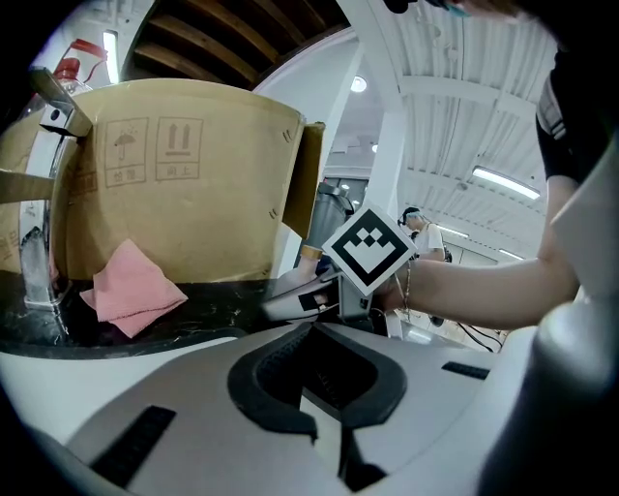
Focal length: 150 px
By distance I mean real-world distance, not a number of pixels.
> Tell me how far it is between the point at x=444, y=215 and the point at x=420, y=189. Roughly is fine.
1.6 m
> Checking: how far is the point at x=196, y=201 from the point at x=352, y=135? Roughly is fine.
4.0 m
> Depth-wise, the point at x=352, y=135 or the point at x=444, y=215: which comes first?
the point at x=352, y=135
> Is the point at x=387, y=232 in excess of 0.2 m from the lens? True or false?
false
> As seen in the photo, which lies farther from the camera: the point at x=435, y=176 or the point at x=196, y=201?
the point at x=435, y=176
